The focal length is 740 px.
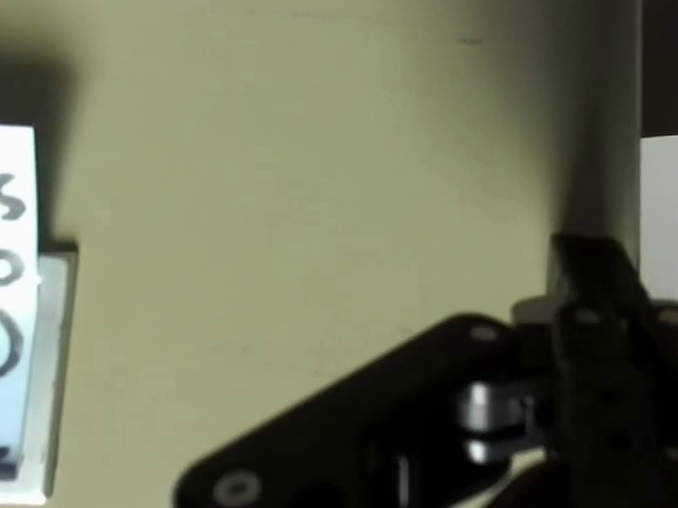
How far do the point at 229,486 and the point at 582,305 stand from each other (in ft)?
0.225

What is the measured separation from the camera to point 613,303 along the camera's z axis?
129 mm

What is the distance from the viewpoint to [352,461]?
9.3 centimetres

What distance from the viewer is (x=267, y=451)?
9.5 cm

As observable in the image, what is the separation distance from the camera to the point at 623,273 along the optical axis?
0.459 feet

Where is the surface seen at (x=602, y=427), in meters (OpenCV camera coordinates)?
(0.032, 0.021, 0.088)

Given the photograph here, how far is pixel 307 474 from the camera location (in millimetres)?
91

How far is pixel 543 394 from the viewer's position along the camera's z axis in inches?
4.70

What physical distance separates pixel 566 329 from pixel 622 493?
4.7 cm

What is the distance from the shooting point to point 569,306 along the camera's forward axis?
12.7 centimetres

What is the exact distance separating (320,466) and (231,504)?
0.037 feet

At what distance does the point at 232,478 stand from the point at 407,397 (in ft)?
0.085

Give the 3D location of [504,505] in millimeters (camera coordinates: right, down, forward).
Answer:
(20, 30, 87)

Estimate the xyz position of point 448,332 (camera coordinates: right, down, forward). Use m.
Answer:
(0.018, 0.013, 0.118)

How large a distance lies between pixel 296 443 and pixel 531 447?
0.048 m

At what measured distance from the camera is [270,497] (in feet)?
0.287

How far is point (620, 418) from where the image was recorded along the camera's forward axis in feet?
0.293
